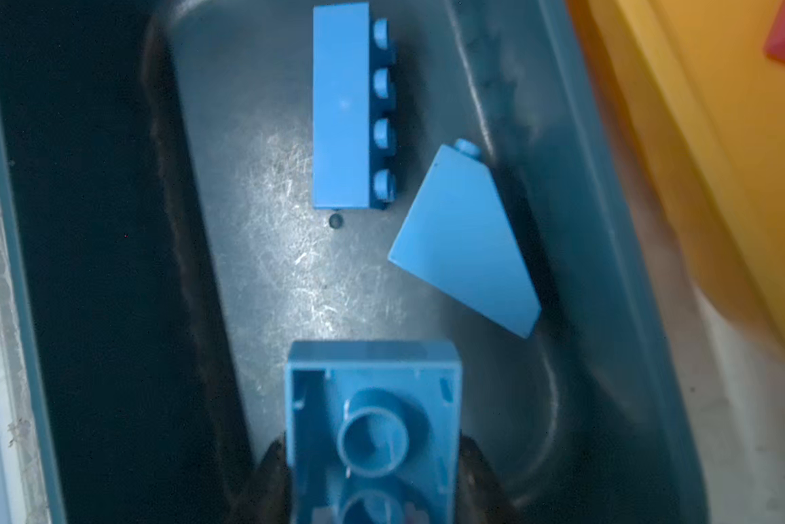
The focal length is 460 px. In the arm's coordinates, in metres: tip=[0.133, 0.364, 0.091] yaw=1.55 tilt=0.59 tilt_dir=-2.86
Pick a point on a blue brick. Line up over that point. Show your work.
Blue brick: pixel (373, 384)
Where the gripper would land: (373, 462)
Offset right in the image: about 0.003 m
Offset up in the image: about 0.018 m
Image right, in the arm's axes = (cos(yaw), sin(yaw)) = (cos(1.55), sin(1.55)) = (0.021, 1.000)
Image up, in the arm's axes = (-sin(yaw), cos(yaw)) = (-1.000, 0.021)
Move = offset right * image right + offset up * image up = 0.003 * (0.021, 1.000) + 0.018 * (-1.000, 0.021) = (-0.018, 0.003) m
New position = tip + move = (0.133, 0.364) + (-0.018, 0.003) = (0.115, 0.367) m
Distance to move = sqrt((-0.018)^2 + 0.003^2) = 0.018 m
Lined up to begin with (within 0.02 m)? 0.018 < 0.02, so yes
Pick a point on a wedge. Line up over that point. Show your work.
Wedge: pixel (464, 251)
Where the gripper would land: (373, 462)
Offset right in the image: about 0.019 m
Offset up in the image: about 0.041 m
Image right, in the arm's axes = (cos(yaw), sin(yaw)) = (cos(1.55), sin(1.55)) = (0.021, 1.000)
Image up, in the arm's axes = (-sin(yaw), cos(yaw)) = (-1.000, 0.021)
Move = offset right * image right + offset up * image up = 0.019 * (0.021, 1.000) + 0.041 * (-1.000, 0.021) = (-0.041, 0.020) m
New position = tip + move = (0.133, 0.364) + (-0.041, 0.020) = (0.092, 0.384) m
Distance to move = sqrt((-0.041)^2 + 0.020^2) = 0.046 m
Lined up to begin with (within 0.02 m)? 0.046 >= 0.02, so no
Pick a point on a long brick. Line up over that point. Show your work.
Long brick: pixel (343, 101)
Where the gripper would land: (373, 462)
Offset right in the image: about -0.019 m
Offset up in the image: about 0.087 m
Image right, in the arm's axes = (cos(yaw), sin(yaw)) = (cos(1.55), sin(1.55)) = (0.021, 1.000)
Image up, in the arm's axes = (-sin(yaw), cos(yaw)) = (-1.000, 0.021)
Move = offset right * image right + offset up * image up = -0.019 * (0.021, 1.000) + 0.087 * (-1.000, 0.021) = (-0.087, -0.017) m
New position = tip + move = (0.133, 0.364) + (-0.087, -0.017) = (0.046, 0.347) m
Distance to move = sqrt((-0.087)^2 + (-0.017)^2) = 0.089 m
Lined up to begin with (within 0.02 m)? 0.089 >= 0.02, so no
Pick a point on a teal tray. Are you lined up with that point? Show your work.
Teal tray: pixel (62, 221)
Where the gripper would land: (373, 462)
Offset right in the image: about -0.108 m
Offset up in the image: about 0.049 m
Image right, in the arm's axes = (cos(yaw), sin(yaw)) = (cos(1.55), sin(1.55)) = (0.021, 1.000)
Image up, in the arm's axes = (-sin(yaw), cos(yaw)) = (-1.000, 0.021)
Move = offset right * image right + offset up * image up = -0.108 * (0.021, 1.000) + 0.049 * (-1.000, 0.021) = (-0.051, -0.107) m
New position = tip + move = (0.133, 0.364) + (-0.051, -0.107) = (0.082, 0.257) m
Distance to move = sqrt((-0.051)^2 + (-0.107)^2) = 0.119 m
Lined up (within 0.02 m)? 0.119 >= 0.02, so no
